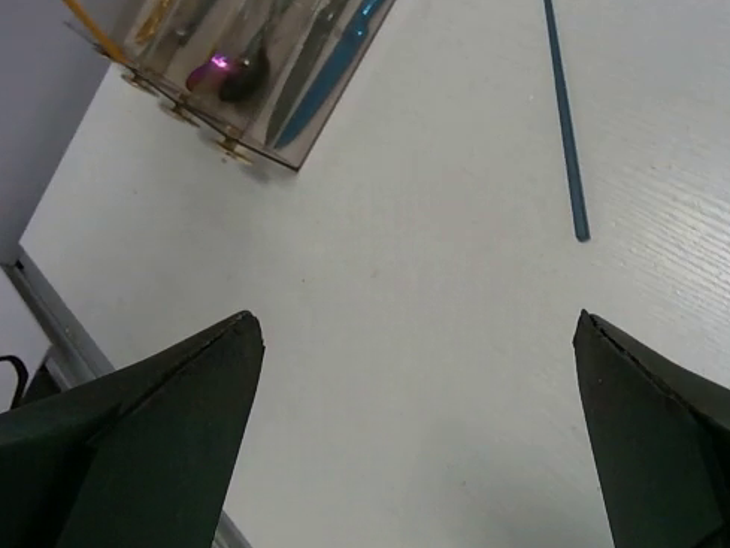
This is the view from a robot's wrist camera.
Where does the thin blue stick seen at [576, 190] sit, left or right, with respect to the gripper? Right.
Along the line the hand is pointing, how far ahead of the fingertips does the blue knife seen at [347, 48] lie? Around 12.9 inches.
Tell me whether the blue knife seen at [347, 48] is left or right of the end effector. Left.
Would the thin blue stick seen at [576, 190] remain out ahead of the end effector after it moves 4.2 inches forward? Answer yes or no. Yes.
